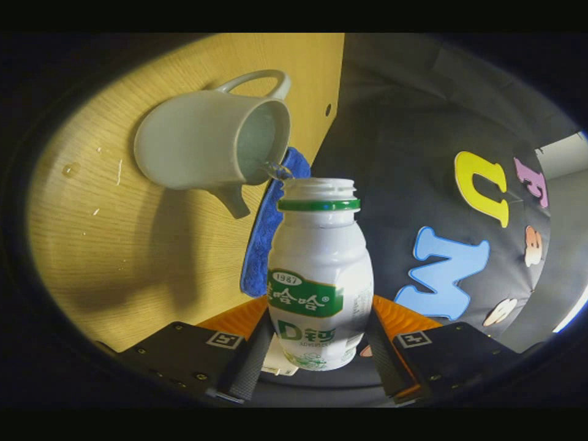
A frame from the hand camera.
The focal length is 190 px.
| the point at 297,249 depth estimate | 8.4cm |
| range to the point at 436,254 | 42.8cm |
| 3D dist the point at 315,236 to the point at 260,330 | 7.0cm |
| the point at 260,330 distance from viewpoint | 8.8cm |
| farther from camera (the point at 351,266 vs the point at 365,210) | the point at 365,210 |
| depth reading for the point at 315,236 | 8.4cm |
